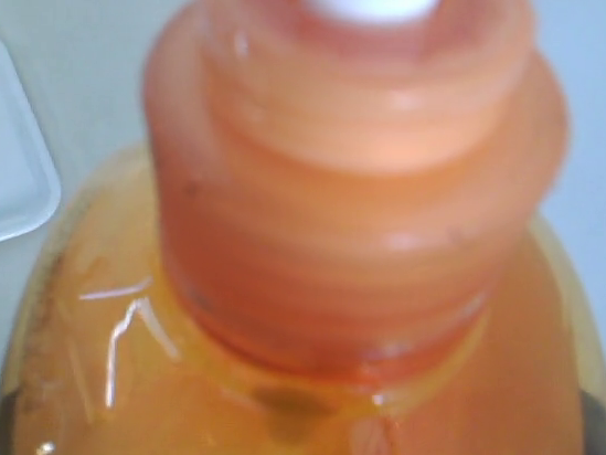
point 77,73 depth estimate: 45.1 cm
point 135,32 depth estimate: 48.9 cm
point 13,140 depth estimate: 40.4 cm
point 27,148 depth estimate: 40.2 cm
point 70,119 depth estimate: 42.6 cm
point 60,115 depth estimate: 42.6 cm
